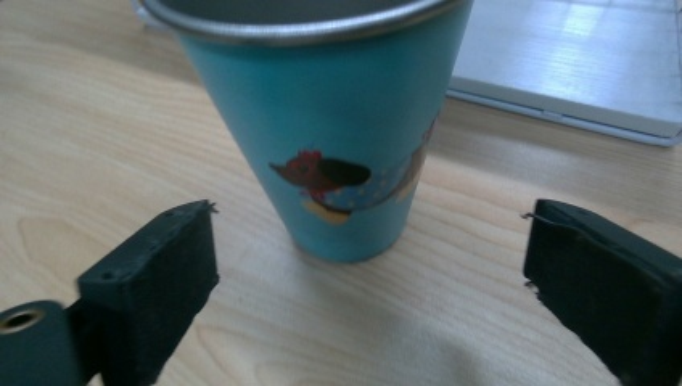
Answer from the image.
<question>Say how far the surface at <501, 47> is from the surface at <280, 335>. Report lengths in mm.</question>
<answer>210 mm</answer>
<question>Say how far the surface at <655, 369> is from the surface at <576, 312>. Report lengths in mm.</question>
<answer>16 mm</answer>
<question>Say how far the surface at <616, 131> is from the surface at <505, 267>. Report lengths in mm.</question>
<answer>105 mm</answer>
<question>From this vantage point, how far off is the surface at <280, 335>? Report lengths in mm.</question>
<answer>139 mm</answer>
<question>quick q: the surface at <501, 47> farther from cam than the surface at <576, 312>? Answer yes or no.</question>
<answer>yes</answer>
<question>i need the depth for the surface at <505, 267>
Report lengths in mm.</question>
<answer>148 mm</answer>
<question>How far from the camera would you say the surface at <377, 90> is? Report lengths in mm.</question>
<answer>75 mm</answer>
